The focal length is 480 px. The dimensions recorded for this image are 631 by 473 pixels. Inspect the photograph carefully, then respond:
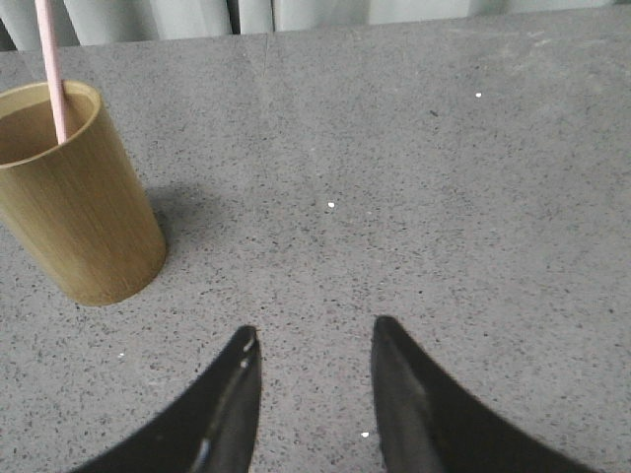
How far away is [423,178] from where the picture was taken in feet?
1.325

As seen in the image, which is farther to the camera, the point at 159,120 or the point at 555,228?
the point at 159,120

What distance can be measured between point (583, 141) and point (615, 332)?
18.9 cm

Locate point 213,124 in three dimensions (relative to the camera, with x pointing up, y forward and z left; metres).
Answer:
(0.098, 0.475, 0.097)

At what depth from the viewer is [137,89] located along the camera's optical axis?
52.6 centimetres

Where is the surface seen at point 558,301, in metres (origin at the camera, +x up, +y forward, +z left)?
(-0.049, 0.318, -0.160)

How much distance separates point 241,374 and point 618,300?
310 millimetres

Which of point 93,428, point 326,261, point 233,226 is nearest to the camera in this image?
point 93,428

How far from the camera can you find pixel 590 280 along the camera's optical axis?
0.327m

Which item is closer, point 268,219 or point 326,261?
point 326,261

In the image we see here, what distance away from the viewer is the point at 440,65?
0.519 meters

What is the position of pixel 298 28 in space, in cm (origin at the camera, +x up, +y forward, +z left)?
(24.0, 59.4, 1.8)

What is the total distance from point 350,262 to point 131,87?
1.101ft

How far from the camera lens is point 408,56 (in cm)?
53.4

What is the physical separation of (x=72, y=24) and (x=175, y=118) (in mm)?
256

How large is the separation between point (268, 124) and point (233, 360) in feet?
1.301

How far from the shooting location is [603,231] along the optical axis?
13.92 inches

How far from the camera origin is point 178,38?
0.608 meters

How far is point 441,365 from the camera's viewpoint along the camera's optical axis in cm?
29.4

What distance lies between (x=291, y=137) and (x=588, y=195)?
251 millimetres

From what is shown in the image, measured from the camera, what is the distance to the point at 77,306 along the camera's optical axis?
33.8 centimetres

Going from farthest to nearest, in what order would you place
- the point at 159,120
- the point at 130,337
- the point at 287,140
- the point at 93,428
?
the point at 159,120
the point at 287,140
the point at 130,337
the point at 93,428

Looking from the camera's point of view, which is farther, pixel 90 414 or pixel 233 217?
pixel 233 217
